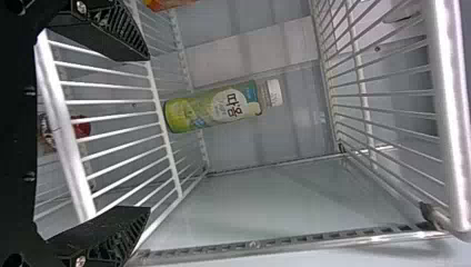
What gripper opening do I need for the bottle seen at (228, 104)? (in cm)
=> approx. 5.2 cm
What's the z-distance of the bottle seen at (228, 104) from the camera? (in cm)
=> approx. 34.5 cm
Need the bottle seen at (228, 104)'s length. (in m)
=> approx. 0.173 m
